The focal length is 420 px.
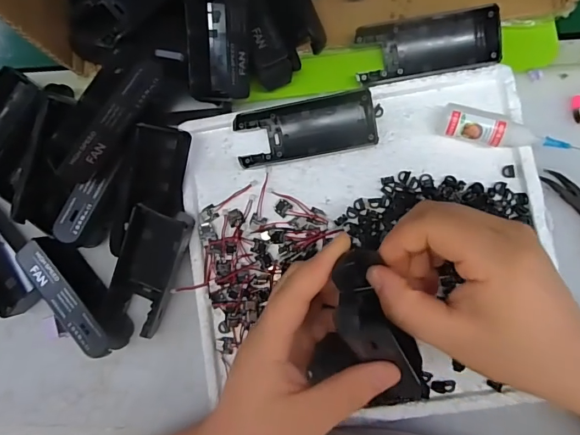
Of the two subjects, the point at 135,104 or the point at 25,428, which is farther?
the point at 25,428

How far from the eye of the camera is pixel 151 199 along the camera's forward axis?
338 millimetres

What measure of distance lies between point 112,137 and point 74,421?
0.247 metres

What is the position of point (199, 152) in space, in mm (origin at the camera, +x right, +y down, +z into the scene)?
(-78, -55, 354)

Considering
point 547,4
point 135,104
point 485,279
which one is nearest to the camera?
point 485,279

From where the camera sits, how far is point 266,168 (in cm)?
34.6

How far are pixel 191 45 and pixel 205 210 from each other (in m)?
0.130

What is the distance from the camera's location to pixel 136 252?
0.351 m

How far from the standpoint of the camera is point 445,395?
322 mm

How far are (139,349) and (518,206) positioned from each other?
32.7 centimetres

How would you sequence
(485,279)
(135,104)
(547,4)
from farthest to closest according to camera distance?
(547,4) > (135,104) > (485,279)

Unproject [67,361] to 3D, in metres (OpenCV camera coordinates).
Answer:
(-0.194, 0.125, 0.366)

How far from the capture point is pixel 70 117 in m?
0.322

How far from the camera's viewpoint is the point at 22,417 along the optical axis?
0.361 m

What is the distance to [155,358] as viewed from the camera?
1.182ft

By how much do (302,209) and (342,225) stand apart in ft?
0.113

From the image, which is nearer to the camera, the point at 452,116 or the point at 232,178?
the point at 452,116

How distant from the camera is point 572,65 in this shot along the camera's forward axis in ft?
1.141

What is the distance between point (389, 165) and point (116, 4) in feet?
0.816

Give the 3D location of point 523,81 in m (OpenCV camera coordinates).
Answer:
(0.189, -0.111, 0.346)

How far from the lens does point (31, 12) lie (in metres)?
0.301

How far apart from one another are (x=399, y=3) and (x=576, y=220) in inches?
8.87
